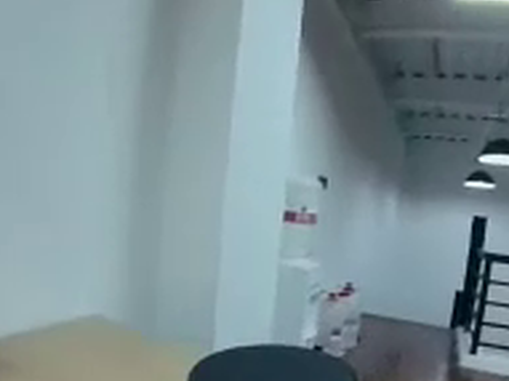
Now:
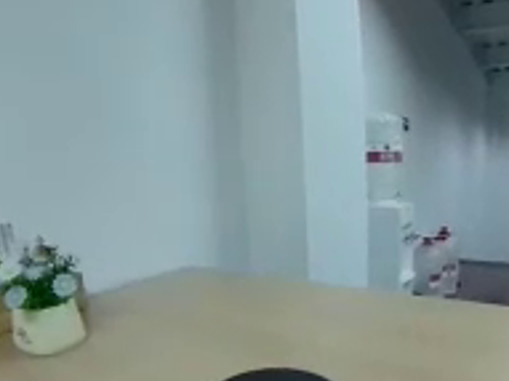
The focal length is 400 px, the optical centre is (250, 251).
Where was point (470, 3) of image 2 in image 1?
[401, 75]
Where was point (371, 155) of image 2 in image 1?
[288, 215]
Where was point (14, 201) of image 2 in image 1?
out of view
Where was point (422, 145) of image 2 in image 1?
[336, 204]
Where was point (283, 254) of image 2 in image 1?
[190, 310]
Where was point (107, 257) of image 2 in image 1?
[11, 302]
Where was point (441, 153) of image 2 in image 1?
[353, 212]
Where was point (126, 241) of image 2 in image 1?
[32, 287]
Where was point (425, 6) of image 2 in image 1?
[359, 72]
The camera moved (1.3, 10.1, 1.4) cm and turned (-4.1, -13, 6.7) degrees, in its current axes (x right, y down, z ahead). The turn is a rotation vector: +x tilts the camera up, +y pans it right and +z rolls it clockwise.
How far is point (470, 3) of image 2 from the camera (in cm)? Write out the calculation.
Match in image 1: (401, 75)
Lens distortion: too large to triangulate
Depth ≈ 375.2 cm
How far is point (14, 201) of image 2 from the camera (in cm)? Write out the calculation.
Match in image 1: out of view, so can't triangulate
Depth ≈ 83.0 cm
